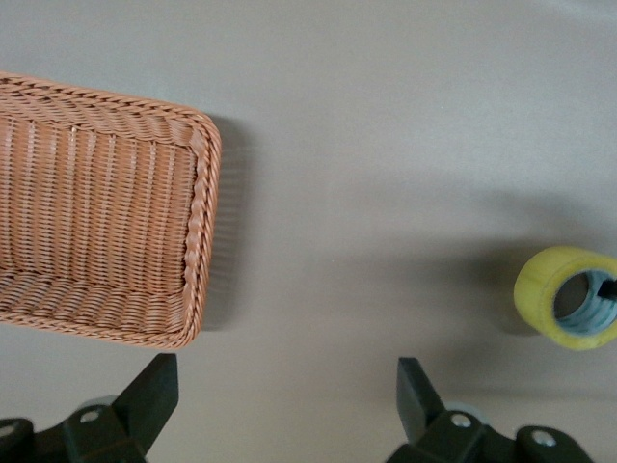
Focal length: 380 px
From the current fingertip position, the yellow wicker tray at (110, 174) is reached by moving 21.1 cm left, 10.8 cm up and 25.4 cm forward.
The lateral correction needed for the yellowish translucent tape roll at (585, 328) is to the right.
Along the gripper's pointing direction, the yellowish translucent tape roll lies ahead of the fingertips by 25.2 cm.
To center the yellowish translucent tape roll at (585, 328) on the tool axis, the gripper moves 32.1 cm right and 6.5 cm down.
